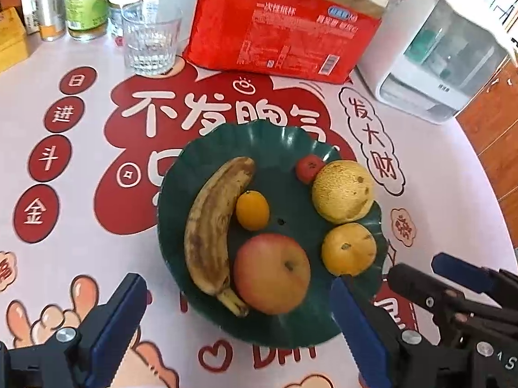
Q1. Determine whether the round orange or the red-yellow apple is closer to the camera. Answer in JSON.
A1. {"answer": "red-yellow apple"}

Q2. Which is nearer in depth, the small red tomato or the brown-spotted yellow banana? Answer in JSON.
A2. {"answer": "brown-spotted yellow banana"}

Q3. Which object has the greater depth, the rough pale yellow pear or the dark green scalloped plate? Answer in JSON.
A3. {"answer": "dark green scalloped plate"}

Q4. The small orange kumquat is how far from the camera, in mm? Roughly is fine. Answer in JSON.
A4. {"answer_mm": 248}

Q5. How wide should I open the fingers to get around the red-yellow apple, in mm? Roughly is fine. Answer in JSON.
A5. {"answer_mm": 61}

